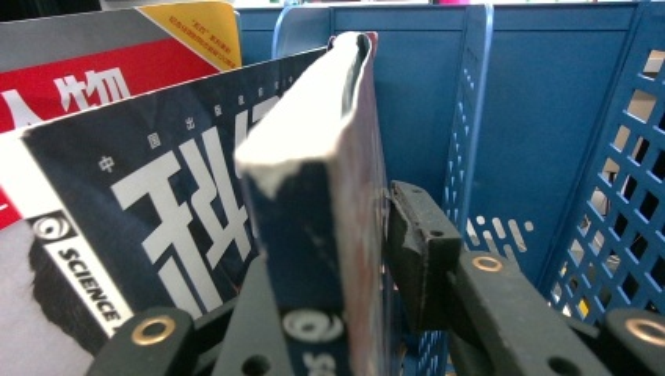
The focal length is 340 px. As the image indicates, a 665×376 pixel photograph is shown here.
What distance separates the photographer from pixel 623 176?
171 millimetres

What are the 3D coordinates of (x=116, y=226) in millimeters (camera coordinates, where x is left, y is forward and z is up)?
(38, 60, -7)

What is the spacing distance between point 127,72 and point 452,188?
17.1 centimetres

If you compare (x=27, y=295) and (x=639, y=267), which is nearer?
(x=27, y=295)

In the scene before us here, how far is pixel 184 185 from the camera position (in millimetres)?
80

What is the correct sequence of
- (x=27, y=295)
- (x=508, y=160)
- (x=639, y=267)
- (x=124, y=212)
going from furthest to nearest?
(x=508, y=160)
(x=639, y=267)
(x=27, y=295)
(x=124, y=212)

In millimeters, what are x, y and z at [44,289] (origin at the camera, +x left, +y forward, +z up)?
(109, 128, -38)

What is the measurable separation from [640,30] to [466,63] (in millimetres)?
87

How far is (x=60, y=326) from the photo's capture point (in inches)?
5.13

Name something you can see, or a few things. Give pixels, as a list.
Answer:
- thick dark-blue glossy magazine [314, 195]

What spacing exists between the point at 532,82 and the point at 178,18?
19.9 cm

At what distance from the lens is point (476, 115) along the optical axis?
0.124 metres

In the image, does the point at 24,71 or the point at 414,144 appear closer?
the point at 24,71

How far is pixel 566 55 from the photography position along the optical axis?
0.617ft

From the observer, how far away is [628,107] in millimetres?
175

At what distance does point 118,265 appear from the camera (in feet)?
0.193

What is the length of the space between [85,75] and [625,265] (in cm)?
26.1

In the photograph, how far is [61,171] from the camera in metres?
0.052
